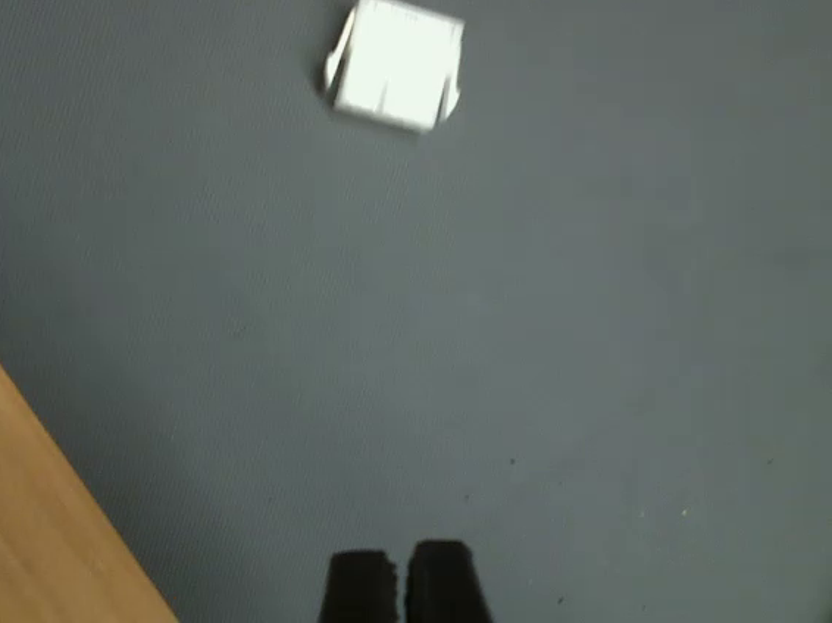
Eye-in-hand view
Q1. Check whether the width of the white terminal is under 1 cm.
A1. No.

